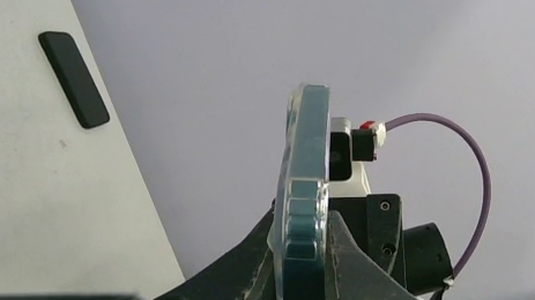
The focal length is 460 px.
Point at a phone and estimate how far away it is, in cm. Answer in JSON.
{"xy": [59, 45], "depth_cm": 67.4}
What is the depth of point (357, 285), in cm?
8.4
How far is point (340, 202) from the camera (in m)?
0.310
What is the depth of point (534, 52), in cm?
86.3
